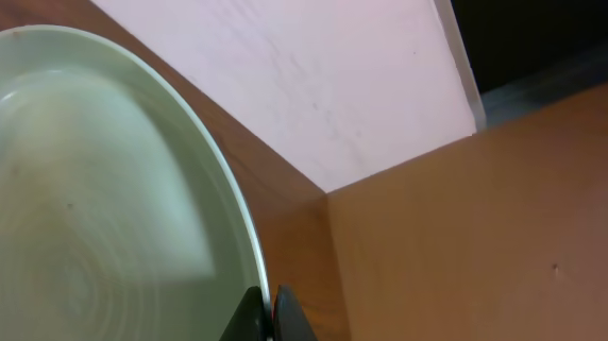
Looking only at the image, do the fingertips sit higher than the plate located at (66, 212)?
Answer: no
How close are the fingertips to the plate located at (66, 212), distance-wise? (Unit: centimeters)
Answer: 8.6
